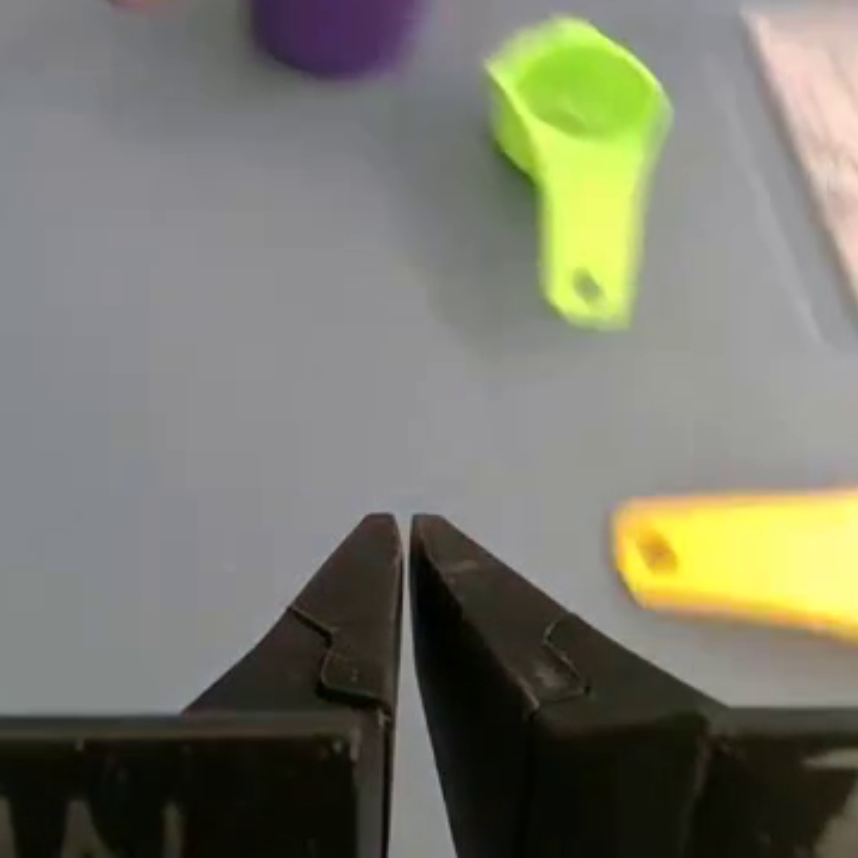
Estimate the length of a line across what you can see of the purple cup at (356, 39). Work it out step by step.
True size ≈ 6.8 cm
Endpoints: (256, 39), (411, 39)
Apparent size = 411 - 256 = 155 px
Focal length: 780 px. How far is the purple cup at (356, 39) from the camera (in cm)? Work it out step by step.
Distance = focal length * true size / apparent size = 780 * 6.8 / 155 = 34.2 cm
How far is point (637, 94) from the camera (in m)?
0.316
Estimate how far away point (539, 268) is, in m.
0.309
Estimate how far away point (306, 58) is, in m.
0.328
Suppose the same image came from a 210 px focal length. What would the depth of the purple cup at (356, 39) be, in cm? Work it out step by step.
Distance = focal length * true size / apparent size = 210 * 6.8 / 155 = 9.2 cm
